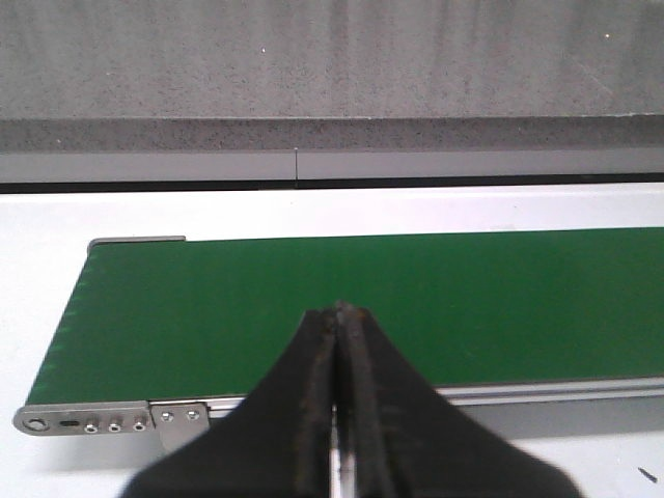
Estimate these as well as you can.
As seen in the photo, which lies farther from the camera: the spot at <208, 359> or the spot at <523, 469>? The spot at <208, 359> is deeper.
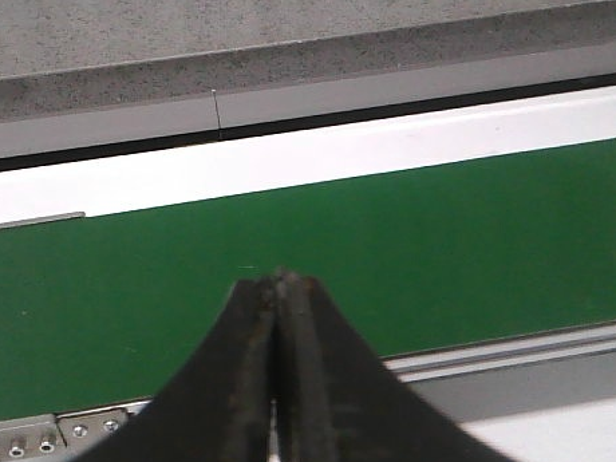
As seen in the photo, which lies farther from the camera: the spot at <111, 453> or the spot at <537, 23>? The spot at <537, 23> is deeper.
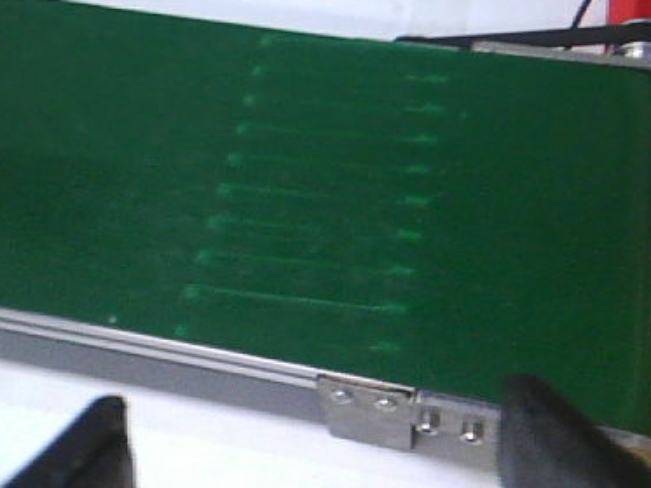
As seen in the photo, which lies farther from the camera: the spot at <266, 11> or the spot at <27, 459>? The spot at <266, 11> is deeper.
